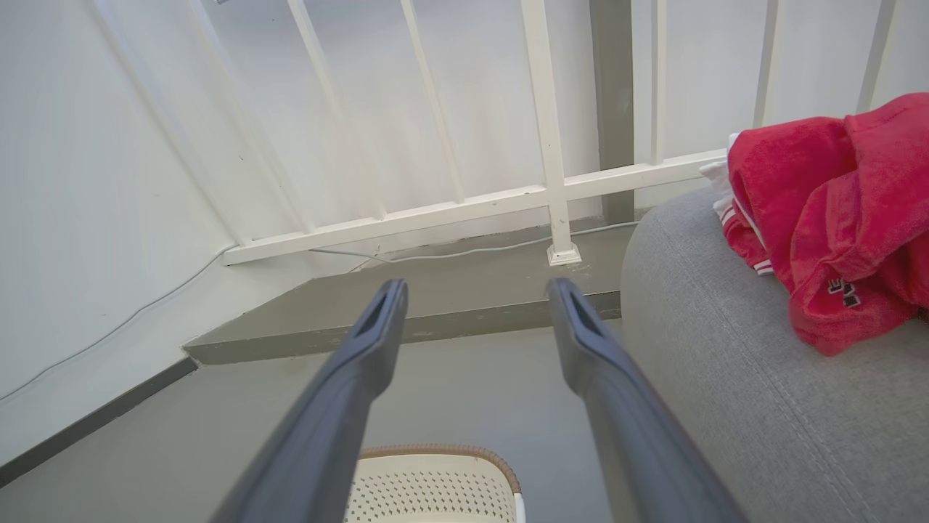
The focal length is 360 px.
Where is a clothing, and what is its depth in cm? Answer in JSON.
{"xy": [835, 219], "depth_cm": 19.5}
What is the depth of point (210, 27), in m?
0.662
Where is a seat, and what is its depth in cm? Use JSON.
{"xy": [762, 393], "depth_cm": 24.2}
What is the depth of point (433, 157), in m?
1.001
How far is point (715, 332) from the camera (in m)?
0.296
